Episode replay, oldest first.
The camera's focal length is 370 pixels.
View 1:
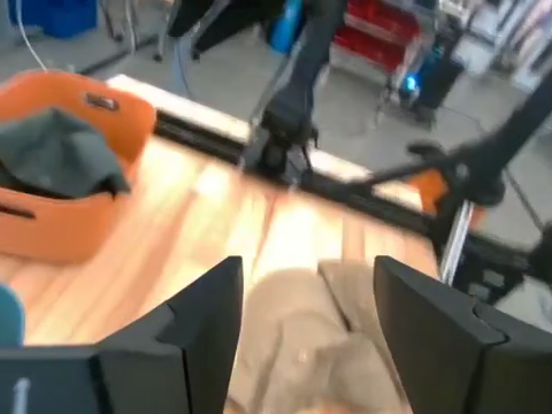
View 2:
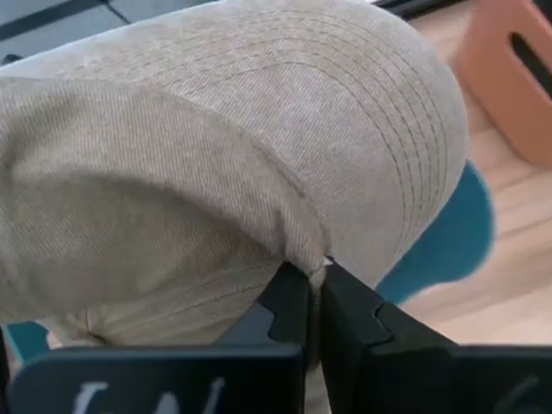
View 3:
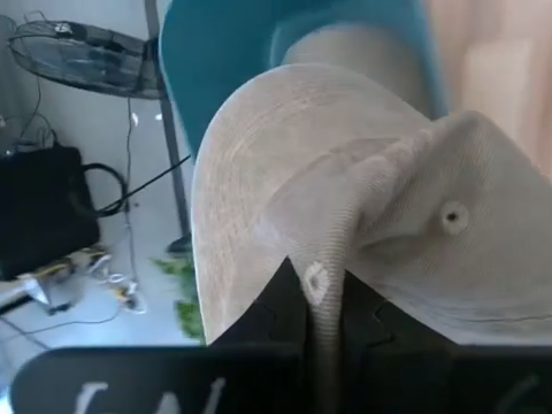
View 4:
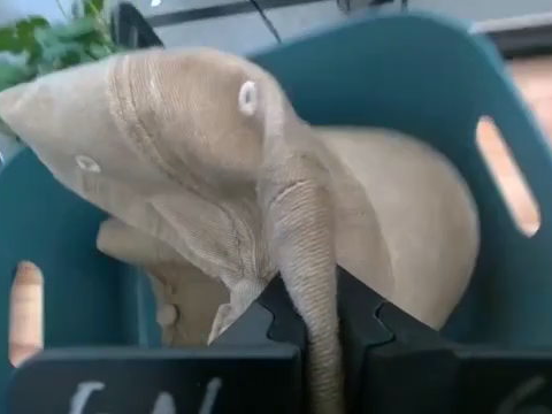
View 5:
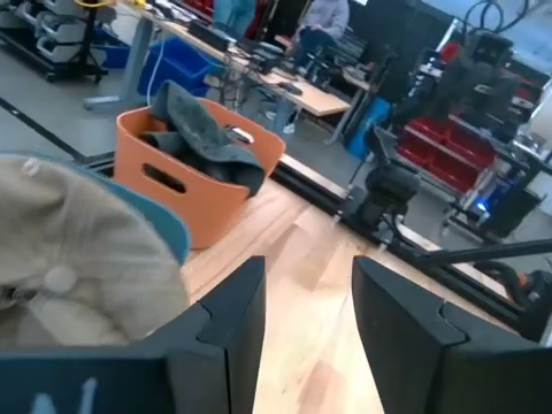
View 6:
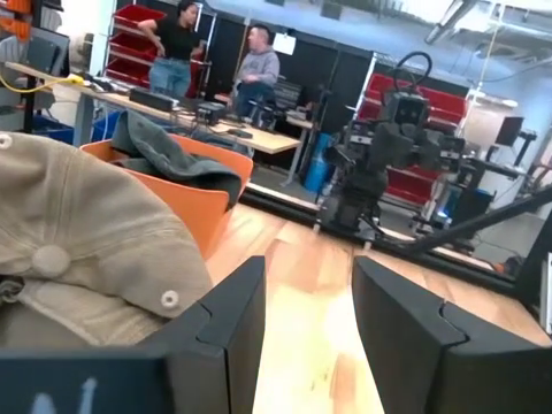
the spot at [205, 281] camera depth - 0.185 meters
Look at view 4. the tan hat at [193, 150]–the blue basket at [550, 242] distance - 0.151 meters
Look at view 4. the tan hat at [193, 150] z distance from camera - 0.109 meters
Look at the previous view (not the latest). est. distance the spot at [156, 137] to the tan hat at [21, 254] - 0.309 meters
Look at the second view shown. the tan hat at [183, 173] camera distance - 0.090 meters
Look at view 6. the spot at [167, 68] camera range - 3.713 meters
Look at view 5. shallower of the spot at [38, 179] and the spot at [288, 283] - The spot at [38, 179]
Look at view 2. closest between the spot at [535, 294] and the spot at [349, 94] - The spot at [349, 94]
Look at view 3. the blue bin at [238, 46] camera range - 0.327 meters
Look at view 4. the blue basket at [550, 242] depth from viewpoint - 0.156 meters
